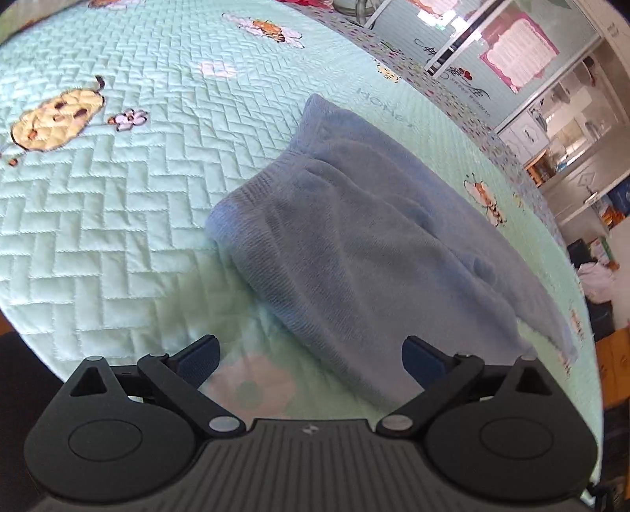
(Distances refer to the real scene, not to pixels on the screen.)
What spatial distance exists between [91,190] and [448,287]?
0.307m

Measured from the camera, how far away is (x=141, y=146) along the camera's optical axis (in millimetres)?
183

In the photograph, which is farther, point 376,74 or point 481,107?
point 481,107

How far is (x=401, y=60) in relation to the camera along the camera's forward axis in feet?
3.179

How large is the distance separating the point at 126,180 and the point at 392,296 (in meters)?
0.216

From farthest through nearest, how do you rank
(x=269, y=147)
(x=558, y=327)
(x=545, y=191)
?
(x=545, y=191) → (x=558, y=327) → (x=269, y=147)

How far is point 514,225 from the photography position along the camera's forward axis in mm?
576

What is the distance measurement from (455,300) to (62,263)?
315 millimetres

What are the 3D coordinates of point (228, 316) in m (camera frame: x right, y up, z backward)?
(-0.046, -0.028, -0.161)

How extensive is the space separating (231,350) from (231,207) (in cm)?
8.0

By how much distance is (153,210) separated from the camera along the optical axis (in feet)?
0.548

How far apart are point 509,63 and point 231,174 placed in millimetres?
2526

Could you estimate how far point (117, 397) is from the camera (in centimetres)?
6.1

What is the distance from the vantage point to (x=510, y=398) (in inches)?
2.28

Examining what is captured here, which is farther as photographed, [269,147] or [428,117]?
[428,117]

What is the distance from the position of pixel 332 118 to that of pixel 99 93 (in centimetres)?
25.3

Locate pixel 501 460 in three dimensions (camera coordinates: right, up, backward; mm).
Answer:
(38, -38, -39)

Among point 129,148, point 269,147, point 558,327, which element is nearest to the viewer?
point 129,148

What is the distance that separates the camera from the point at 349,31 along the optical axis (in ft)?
2.760

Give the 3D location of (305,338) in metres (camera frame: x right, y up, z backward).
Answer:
(-0.003, -0.042, -0.170)

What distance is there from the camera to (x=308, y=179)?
0.739ft

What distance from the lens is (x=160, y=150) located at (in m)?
0.190

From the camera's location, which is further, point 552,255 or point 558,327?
point 552,255
